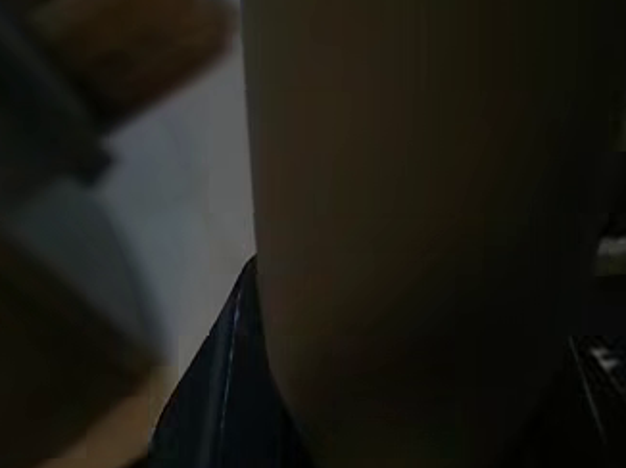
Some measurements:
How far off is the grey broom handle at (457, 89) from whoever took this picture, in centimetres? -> 5.1 centimetres.
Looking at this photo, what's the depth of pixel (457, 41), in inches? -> 1.9 inches.
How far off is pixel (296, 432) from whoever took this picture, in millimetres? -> 69 millimetres.
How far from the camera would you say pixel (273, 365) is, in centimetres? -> 6.9 centimetres.
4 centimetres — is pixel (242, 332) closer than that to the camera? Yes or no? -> No.
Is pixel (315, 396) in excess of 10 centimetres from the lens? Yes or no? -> No.
